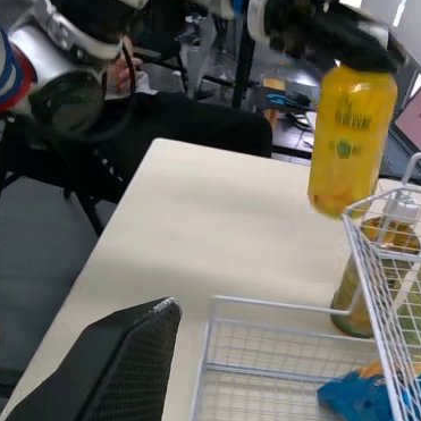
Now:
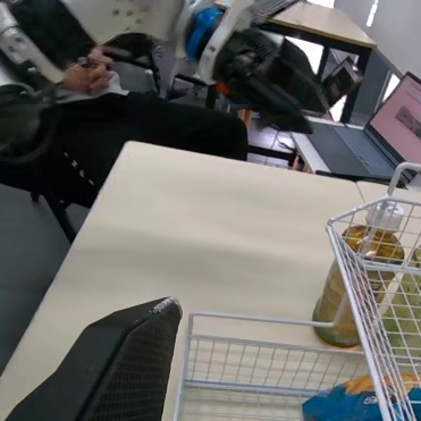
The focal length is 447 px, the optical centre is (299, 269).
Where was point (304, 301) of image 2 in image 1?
[323, 291]
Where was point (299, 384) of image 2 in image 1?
[315, 370]
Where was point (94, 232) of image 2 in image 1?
[123, 222]
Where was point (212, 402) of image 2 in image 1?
[231, 384]
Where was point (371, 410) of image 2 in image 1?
[381, 391]
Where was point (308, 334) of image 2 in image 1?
[325, 321]
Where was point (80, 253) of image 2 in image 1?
[109, 242]
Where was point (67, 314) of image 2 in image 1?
[96, 299]
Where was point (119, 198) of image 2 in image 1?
[147, 191]
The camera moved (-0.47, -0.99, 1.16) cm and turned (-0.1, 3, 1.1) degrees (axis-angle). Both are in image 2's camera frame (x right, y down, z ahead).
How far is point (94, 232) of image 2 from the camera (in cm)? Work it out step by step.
Same point in image 1: (123, 222)
Lens distortion: small
With the camera's turn undone = (123, 222) rotated by (0.1, -3, -1.1) degrees = (94, 224)
Disparity in y = 224 - 232 = -8 px, too small to triangulate
Estimated depth ≈ 49.7 cm
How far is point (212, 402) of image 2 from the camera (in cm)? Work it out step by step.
Same point in image 1: (231, 384)
Lens distortion: small
With the camera's turn undone = (231, 384) rotated by (0.1, -3, -1.1) degrees = (209, 386)
Disparity in y = 386 - 402 = -16 px
Pixels from centre = 386 - 269 = 117 px
Depth = (focal length · move down - pixels from centre · move ahead) / disparity = (447 · (-0.99) - 117 · 1.16) / (-16) = (-442.53 - 135.72) / (-16) = -578.25 / (-16) = 36.1 cm
